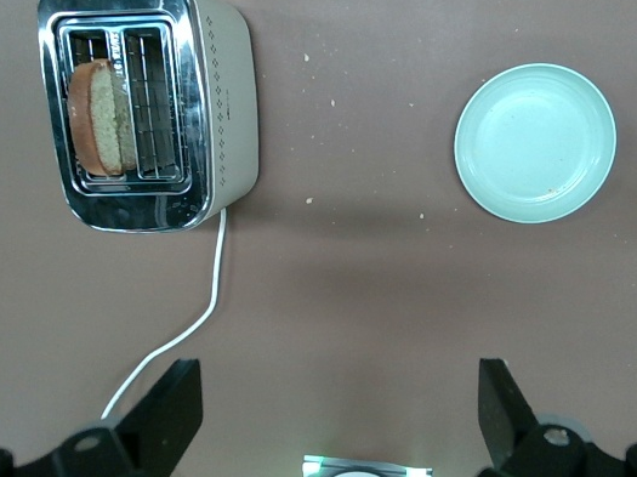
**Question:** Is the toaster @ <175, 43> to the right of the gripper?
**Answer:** No

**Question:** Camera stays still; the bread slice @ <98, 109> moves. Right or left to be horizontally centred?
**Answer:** Right

